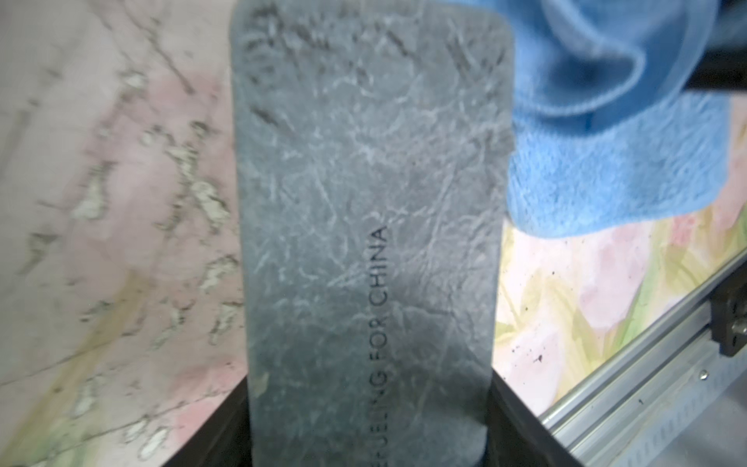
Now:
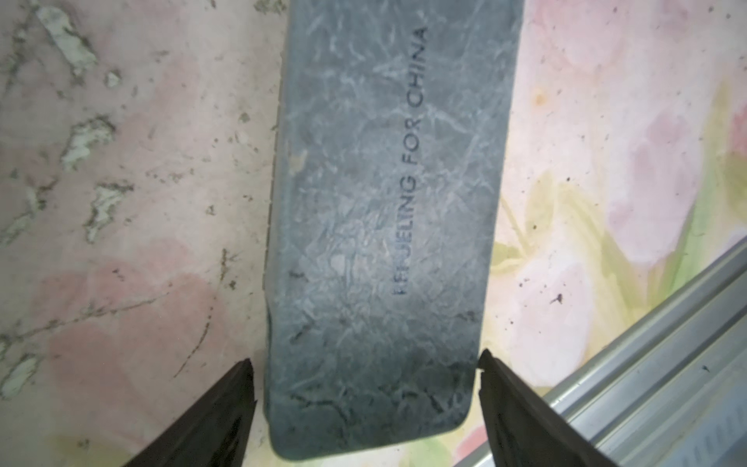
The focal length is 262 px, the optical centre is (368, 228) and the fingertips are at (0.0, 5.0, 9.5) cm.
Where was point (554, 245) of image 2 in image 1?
[539, 320]
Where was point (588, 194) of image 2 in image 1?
[566, 282]
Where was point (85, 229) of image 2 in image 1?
[210, 335]
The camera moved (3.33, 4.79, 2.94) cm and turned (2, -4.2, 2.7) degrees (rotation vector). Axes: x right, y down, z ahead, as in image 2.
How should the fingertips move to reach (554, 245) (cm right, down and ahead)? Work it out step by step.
In image 1: (539, 320)
Lens distortion: small
Without the rotation = (539, 320) rotated by (-2, 4.2, -2.7) degrees = (575, 326)
Shift in y = 326 - 245 = 81 px
Pixels from centre = 326 - 228 = 98 px
Depth = (focal length · move down - pixels from centre · move ahead) / shift = (262 · 4.79 - 98 · 2.94) / 81 = (1254.98 - 288.12) / 81 = 966.86 / 81 = 11.9 cm
Right of the camera = (x - centre x) · depth / focal length = (554 - 368) · 11.9 / 262 = 8.4 cm
Down from the camera = (y - centre y) · depth / focal length = (245 - 228) · 11.9 / 262 = 0.8 cm
Offset = (right, down, depth) - fingertips = (8.4, 0.8, 11.9) - (0.0, 5.0, 9.5) = (8.4, -4.2, 2.4) cm
If I closed now, would that point be between the fingertips? no
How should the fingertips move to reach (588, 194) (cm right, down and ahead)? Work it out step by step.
In image 1: (566, 282)
Lens distortion: small, but non-square pixels can throw off triangulation
Estimated depth ≈ 12.9 cm
Right of the camera = (x - centre x) · depth / focal length = (588 - 368) · 12.9 / 262 = 10.8 cm
Down from the camera = (y - centre y) · depth / focal length = (194 - 228) · 12.9 / 262 = -1.7 cm
Offset = (right, down, depth) - fingertips = (10.8, -1.7, 12.9) - (0.0, 5.0, 9.5) = (10.8, -6.7, 3.4) cm
If I closed now, would that point be between the fingertips? no
